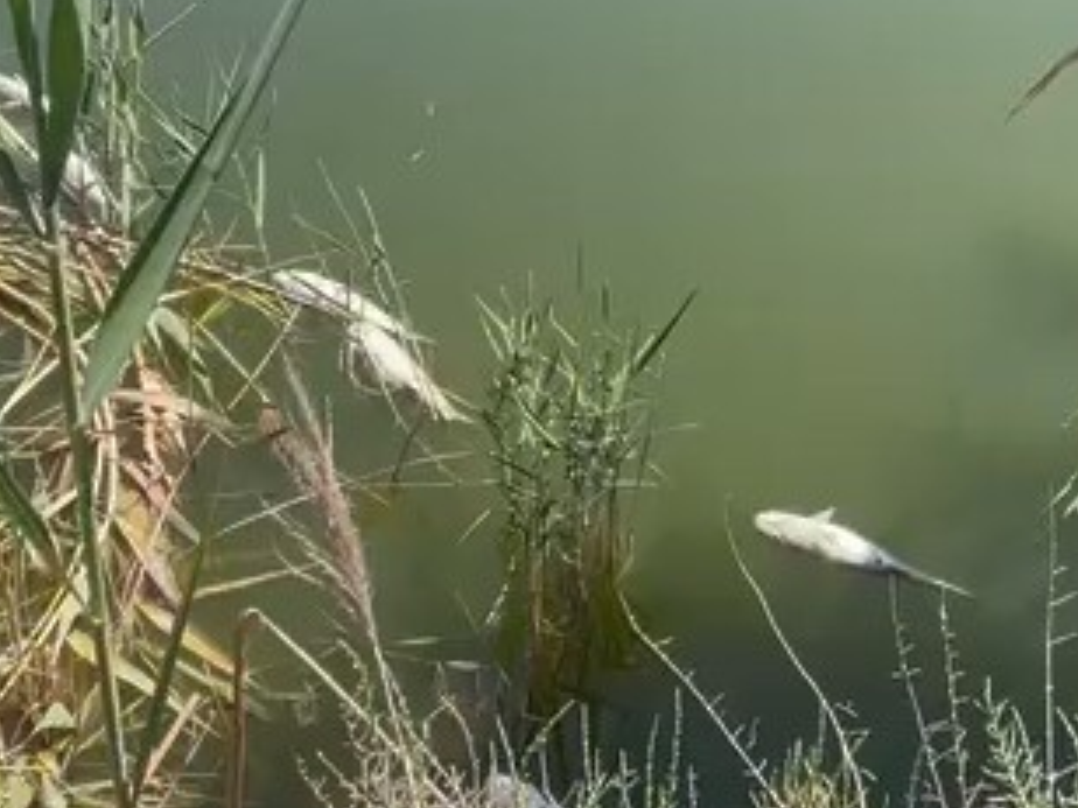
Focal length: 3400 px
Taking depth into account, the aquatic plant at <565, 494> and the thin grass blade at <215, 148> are 172 centimeters apart.
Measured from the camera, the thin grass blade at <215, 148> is 176 centimeters away.
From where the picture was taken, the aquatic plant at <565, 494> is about 344 centimeters away.
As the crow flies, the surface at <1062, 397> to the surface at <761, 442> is 34 centimeters.
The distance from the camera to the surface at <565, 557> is 347 centimeters.
